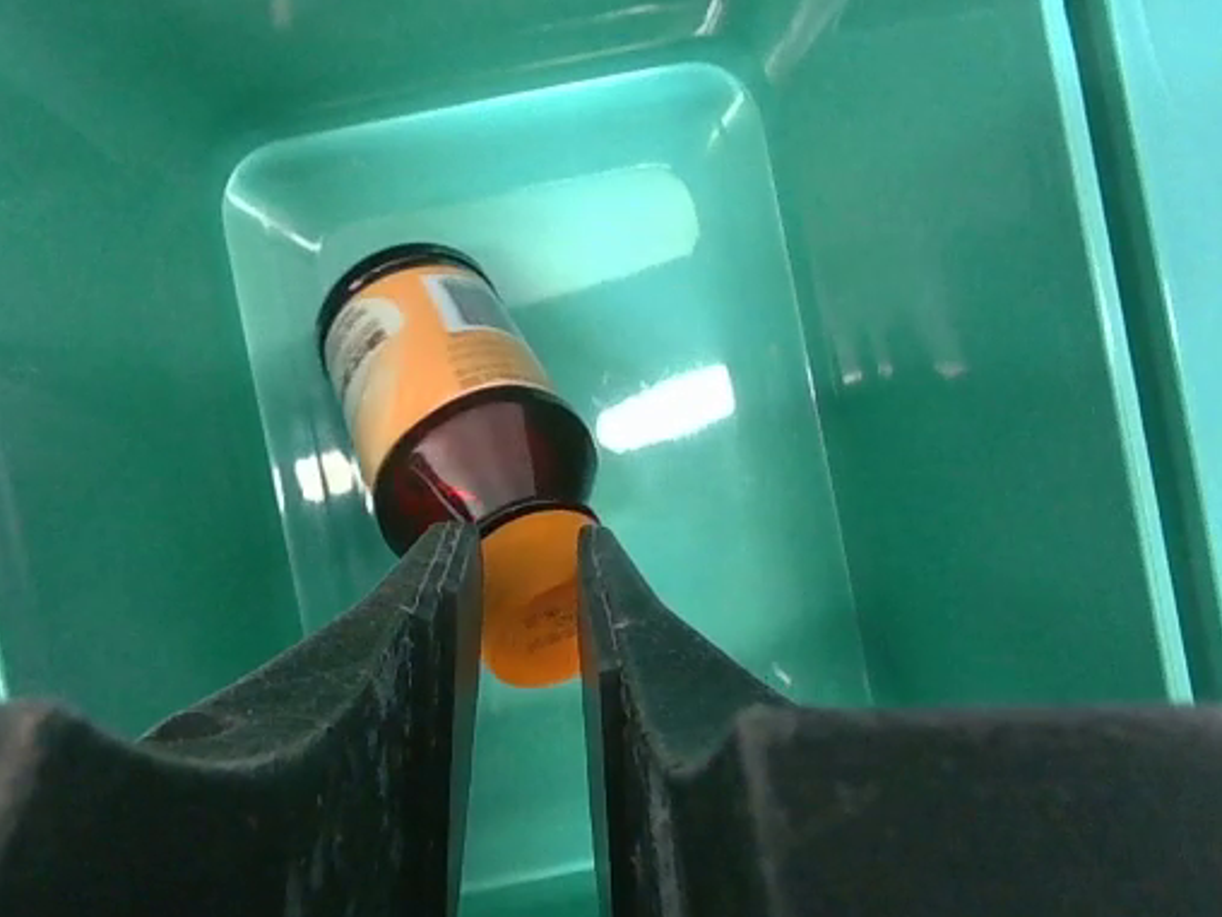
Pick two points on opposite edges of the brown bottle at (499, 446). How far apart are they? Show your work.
Actual span ≈ 4.0 cm
Edges: (381, 525), (564, 403)
Span in the image = √((564 - 381)² + (525 - 403)²) = 220 px
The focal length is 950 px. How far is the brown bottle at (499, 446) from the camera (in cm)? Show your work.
Distance from the camera = focal length · actual span / span in the image = 950 · 4.0 / 220 = 17.3 cm
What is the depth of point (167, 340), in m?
0.196
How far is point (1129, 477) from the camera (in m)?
0.122
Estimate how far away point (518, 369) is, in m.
0.180
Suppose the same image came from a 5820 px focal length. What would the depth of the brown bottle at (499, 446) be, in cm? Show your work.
Distance from the camera = focal length · actual span / span in the image = 5820 · 4.0 / 220 = 105.8 cm
